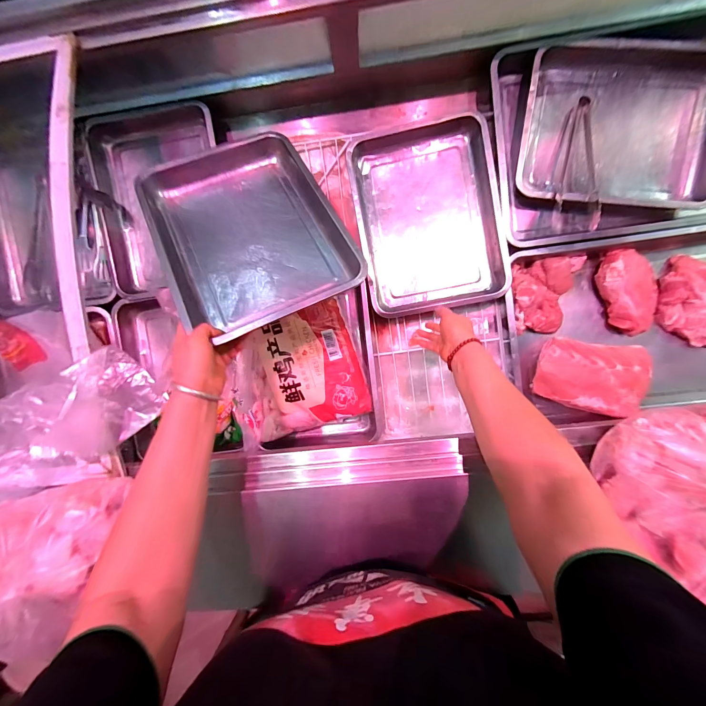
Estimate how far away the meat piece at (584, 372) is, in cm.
64.5
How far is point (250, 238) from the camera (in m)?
0.501
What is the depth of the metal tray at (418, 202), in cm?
65.7
